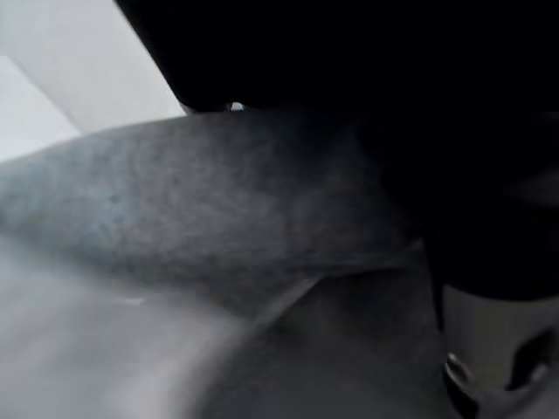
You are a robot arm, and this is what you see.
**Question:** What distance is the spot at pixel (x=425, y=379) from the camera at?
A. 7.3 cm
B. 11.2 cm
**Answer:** B

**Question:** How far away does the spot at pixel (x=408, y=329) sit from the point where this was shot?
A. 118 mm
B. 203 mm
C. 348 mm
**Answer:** A

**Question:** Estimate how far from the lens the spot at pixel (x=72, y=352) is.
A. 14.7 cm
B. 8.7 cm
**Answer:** A

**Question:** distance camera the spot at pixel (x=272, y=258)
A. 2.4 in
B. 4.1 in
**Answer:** B

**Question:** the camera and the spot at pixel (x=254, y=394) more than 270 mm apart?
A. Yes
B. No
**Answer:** B

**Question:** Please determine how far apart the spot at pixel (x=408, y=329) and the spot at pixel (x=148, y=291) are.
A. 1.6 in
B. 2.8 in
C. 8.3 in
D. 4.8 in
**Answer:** D

